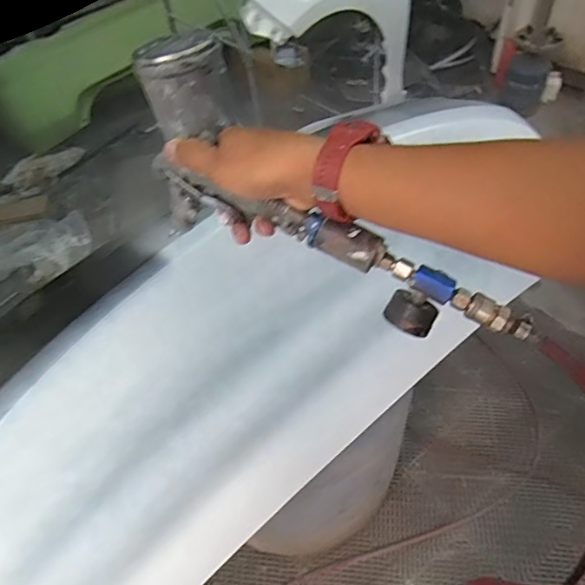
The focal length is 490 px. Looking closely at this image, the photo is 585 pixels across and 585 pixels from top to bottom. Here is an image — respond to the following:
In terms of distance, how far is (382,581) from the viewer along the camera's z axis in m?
1.31

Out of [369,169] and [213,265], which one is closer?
[369,169]

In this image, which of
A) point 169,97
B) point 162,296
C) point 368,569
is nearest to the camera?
point 169,97

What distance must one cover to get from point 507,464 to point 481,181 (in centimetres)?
140.4

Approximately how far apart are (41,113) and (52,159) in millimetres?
223

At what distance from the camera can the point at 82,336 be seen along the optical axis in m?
0.57

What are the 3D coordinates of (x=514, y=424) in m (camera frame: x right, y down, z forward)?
(0.688, 0.410, 1.526)

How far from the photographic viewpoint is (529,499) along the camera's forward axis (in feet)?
4.62

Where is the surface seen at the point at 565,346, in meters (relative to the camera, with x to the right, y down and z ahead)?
(0.822, 0.163, 1.483)

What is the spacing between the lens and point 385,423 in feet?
3.02

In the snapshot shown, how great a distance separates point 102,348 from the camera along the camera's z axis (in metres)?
0.58

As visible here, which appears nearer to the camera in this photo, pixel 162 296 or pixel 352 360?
pixel 162 296

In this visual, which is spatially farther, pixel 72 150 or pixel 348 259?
pixel 72 150

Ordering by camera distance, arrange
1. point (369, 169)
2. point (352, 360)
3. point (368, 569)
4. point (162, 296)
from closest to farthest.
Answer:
point (369, 169) < point (162, 296) < point (352, 360) < point (368, 569)

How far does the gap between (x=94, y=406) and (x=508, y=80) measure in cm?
257.8

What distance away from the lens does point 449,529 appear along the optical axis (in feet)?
4.53

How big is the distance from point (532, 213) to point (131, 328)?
1.515 ft

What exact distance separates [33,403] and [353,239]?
40.2cm

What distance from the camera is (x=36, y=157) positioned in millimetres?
2492

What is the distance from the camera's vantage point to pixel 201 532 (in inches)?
24.60

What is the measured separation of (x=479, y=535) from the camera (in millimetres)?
1365

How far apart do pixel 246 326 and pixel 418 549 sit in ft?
3.43

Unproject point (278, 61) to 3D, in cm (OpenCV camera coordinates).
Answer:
(-7.2, -115.8, 246.3)
